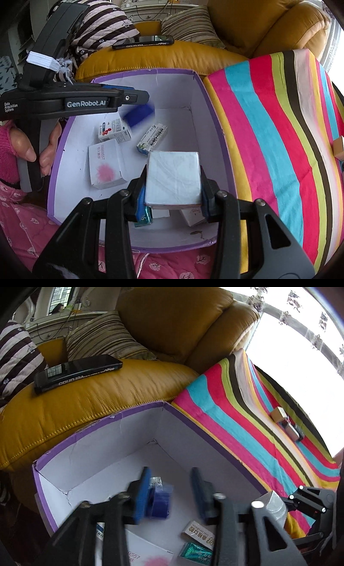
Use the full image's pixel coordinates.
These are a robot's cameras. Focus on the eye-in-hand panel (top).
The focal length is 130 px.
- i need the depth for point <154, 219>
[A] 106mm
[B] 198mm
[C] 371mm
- [B] 198mm
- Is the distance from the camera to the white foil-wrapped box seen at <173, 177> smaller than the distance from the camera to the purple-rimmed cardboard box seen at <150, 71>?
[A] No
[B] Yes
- [B] Yes
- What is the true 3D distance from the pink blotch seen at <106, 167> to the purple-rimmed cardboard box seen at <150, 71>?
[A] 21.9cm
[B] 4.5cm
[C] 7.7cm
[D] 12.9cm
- [A] 21.9cm
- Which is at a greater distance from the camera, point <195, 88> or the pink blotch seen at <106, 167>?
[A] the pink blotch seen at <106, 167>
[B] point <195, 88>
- [B] point <195, 88>
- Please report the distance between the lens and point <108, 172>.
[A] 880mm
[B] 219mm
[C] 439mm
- [B] 219mm
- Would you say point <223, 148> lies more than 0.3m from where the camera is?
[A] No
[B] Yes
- [A] No
